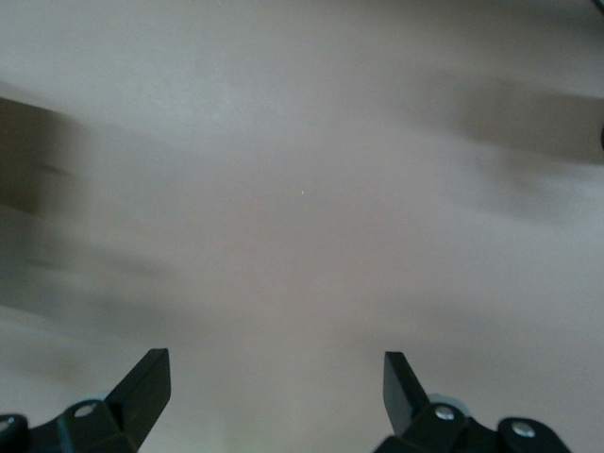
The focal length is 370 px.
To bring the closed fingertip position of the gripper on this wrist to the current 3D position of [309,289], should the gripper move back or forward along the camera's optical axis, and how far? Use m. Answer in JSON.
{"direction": "forward", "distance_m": 0.447}

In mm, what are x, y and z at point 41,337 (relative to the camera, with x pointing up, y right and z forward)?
(-199, -476, 657)

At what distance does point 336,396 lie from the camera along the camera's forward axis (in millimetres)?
631

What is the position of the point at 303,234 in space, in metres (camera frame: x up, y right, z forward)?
(-0.011, -0.002, 0.600)

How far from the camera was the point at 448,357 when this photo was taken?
23.94 inches

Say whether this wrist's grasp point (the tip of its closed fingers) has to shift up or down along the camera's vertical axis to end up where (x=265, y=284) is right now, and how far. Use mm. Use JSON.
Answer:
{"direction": "down", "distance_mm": 35}

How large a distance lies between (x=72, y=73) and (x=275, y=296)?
19.62 inches

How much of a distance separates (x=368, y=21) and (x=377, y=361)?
1.796 feet

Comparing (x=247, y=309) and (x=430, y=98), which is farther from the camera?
(x=247, y=309)

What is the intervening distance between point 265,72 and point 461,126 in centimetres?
31.8

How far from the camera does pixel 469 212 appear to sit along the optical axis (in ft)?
1.90

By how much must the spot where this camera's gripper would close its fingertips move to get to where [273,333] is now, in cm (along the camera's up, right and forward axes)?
(-12.1, -4.2, 46.1)

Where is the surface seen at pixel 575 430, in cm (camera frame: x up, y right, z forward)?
(-34.0, 45.3, 60.7)

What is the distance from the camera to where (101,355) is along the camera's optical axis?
65.3 centimetres

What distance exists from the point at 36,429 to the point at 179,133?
0.55 metres

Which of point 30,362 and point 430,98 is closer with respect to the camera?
point 430,98

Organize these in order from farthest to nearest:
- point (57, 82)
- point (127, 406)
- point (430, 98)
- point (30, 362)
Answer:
point (30, 362), point (57, 82), point (430, 98), point (127, 406)

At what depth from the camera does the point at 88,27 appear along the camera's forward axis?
0.58 m

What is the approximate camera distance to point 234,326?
24.74 inches

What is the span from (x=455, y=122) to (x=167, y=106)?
0.46m

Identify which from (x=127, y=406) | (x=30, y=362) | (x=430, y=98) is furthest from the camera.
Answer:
(x=30, y=362)

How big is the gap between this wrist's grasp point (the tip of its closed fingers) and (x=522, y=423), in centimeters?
9.6

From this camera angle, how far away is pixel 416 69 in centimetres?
55.7

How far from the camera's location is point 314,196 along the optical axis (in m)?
0.59

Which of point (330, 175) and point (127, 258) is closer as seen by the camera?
point (330, 175)

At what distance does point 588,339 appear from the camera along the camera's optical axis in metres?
0.59

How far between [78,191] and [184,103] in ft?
0.78
